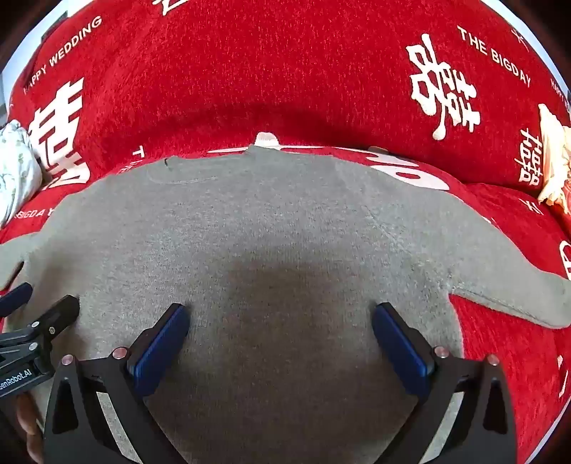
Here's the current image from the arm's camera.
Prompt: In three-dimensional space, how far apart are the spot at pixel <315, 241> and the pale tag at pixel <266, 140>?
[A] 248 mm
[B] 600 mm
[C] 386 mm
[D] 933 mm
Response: [A] 248 mm

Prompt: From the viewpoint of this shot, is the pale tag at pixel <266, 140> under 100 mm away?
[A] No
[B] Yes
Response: [A] No

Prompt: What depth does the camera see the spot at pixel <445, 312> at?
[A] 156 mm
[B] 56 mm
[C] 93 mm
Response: [C] 93 mm

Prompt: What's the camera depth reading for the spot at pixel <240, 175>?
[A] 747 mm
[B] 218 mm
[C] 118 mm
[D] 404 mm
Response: [B] 218 mm

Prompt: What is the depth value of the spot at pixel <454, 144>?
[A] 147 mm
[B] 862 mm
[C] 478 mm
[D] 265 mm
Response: [D] 265 mm

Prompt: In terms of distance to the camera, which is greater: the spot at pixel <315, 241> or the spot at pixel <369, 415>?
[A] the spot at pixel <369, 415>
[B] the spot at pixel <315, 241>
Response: [B] the spot at pixel <315, 241>

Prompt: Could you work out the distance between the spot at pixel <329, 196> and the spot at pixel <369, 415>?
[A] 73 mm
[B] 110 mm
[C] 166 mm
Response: [C] 166 mm

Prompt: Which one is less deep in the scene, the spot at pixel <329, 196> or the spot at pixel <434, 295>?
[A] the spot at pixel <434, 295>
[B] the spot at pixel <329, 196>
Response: [A] the spot at pixel <434, 295>

